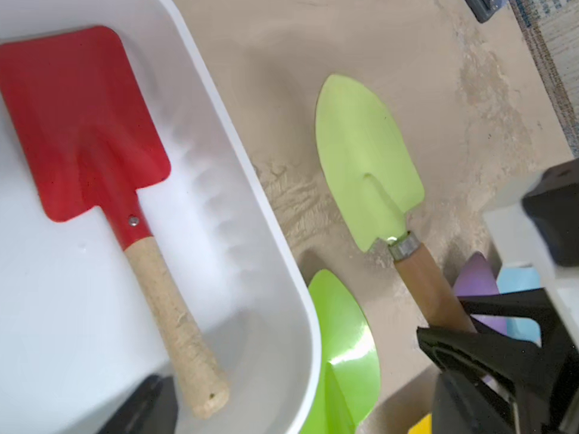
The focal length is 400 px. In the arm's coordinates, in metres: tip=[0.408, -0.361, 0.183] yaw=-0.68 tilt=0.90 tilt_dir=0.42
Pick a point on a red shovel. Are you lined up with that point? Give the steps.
Red shovel: at (81, 116)
Spot straight below the gripper: (183, 345)
Gap right in the picture ≈ -0.059 m
Gap up in the picture ≈ 0.110 m
Picture right, in the arm's axes = (cos(yaw), sin(yaw)) = (cos(-0.68), sin(-0.68)) = (0.778, -0.629)
Picture up, in the arm's axes = (-sin(yaw), cos(yaw)) = (0.629, 0.778)
Move = gap right × picture right + gap up × picture up = -0.059 × (0.778, -0.629) + 0.110 × (0.629, 0.778) = (0.023, 0.123) m
Goal = tip + move = (0.408, -0.361) + (0.023, 0.123) = (0.431, -0.238) m
Distance to move = √(0.023² + 0.123²) = 0.125 m
Lined up (within 0.02 m)? 0.125 ≥ 0.02, so no
